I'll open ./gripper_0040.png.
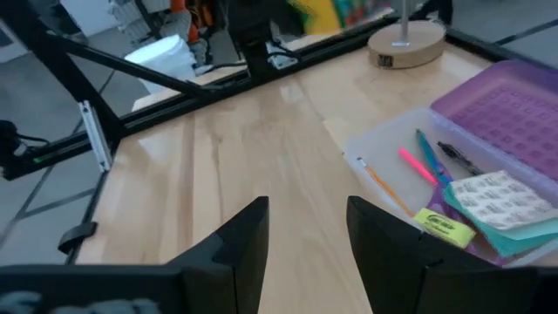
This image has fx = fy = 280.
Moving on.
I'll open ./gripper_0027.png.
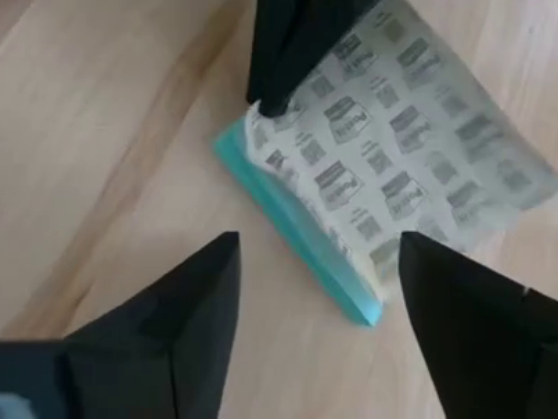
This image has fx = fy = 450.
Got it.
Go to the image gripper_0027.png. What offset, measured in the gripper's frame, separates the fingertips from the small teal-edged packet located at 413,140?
right: 32 mm; up: 16 mm; forward: 39 mm
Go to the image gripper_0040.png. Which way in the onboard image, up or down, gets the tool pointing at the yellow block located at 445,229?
down
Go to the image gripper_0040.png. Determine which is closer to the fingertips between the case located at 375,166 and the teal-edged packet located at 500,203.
the teal-edged packet
